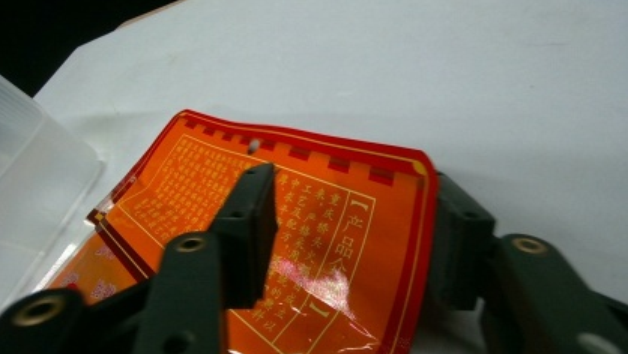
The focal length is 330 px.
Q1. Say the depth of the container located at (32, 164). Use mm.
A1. 212 millimetres

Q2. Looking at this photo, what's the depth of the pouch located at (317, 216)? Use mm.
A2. 105 millimetres

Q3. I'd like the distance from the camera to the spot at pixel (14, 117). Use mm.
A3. 203 millimetres

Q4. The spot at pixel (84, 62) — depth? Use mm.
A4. 473 millimetres

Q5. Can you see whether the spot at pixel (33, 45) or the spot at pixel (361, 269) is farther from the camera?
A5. the spot at pixel (33, 45)

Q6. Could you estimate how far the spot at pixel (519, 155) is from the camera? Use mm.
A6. 109 millimetres

